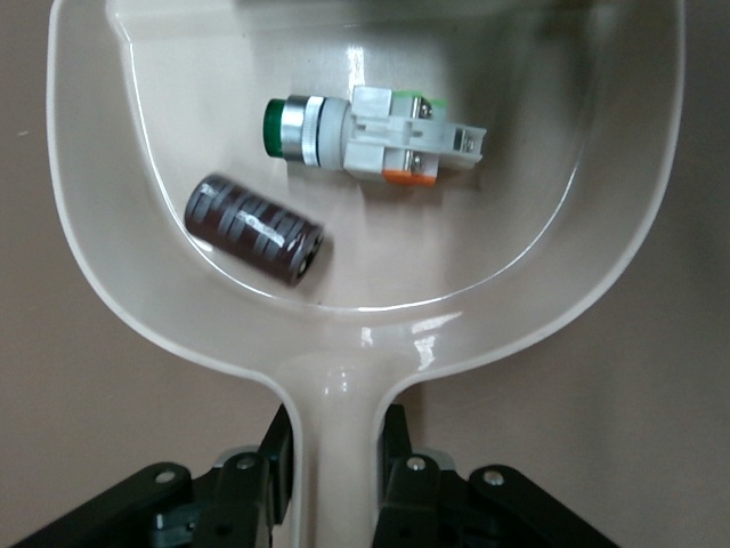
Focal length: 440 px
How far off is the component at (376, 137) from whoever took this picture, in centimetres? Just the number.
18.0

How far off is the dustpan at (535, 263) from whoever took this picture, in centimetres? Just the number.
19.0

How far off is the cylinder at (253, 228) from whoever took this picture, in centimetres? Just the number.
19.1

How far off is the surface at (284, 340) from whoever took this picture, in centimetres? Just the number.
18.2

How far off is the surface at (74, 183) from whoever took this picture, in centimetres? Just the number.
17.3

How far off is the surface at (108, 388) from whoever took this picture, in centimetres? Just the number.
21.9

